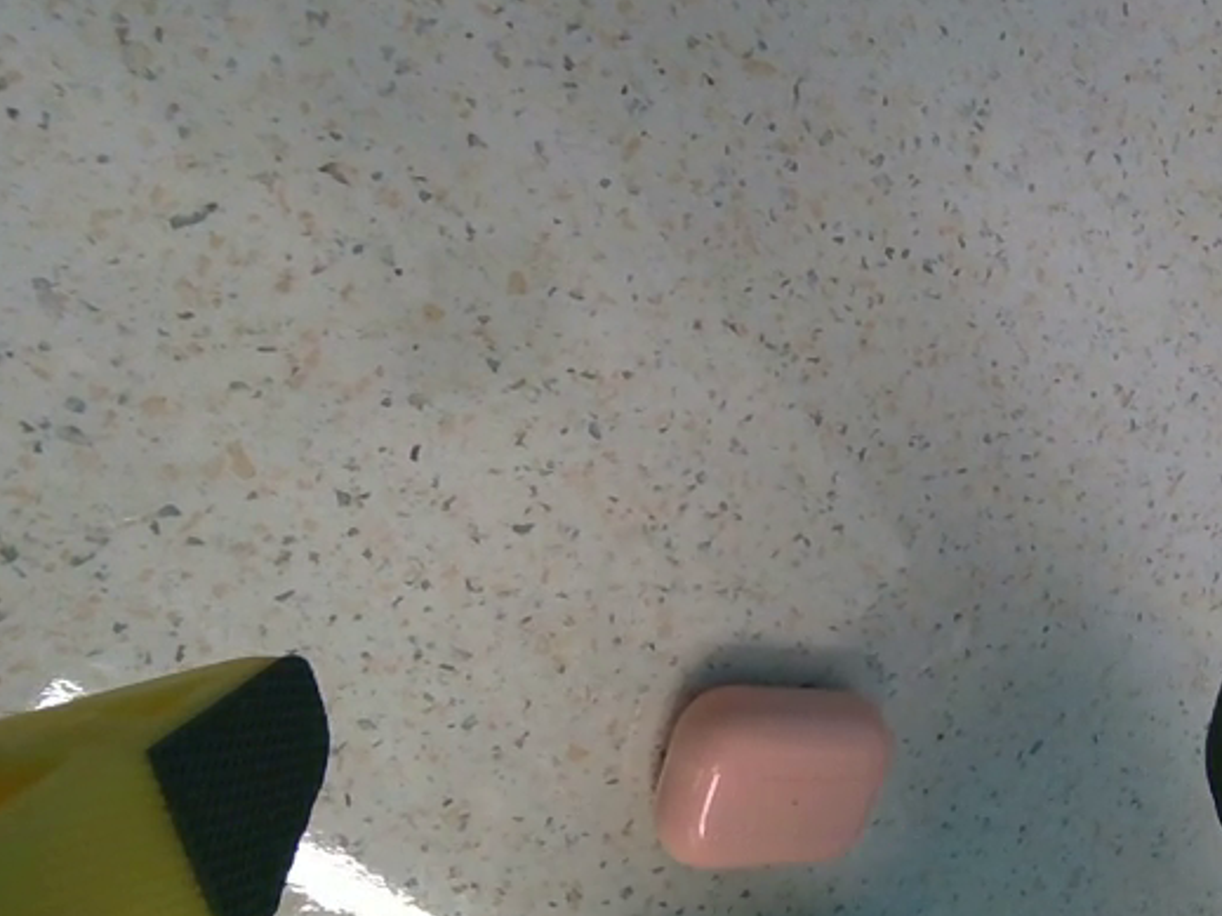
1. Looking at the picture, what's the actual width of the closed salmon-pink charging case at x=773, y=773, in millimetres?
59
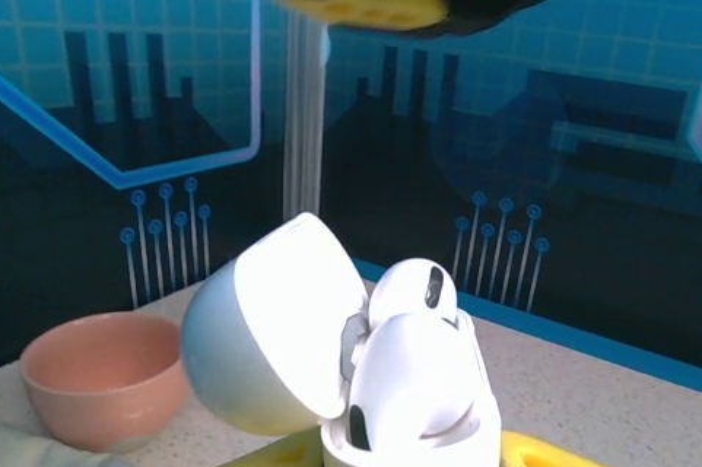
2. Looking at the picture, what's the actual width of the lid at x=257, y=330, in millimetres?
20
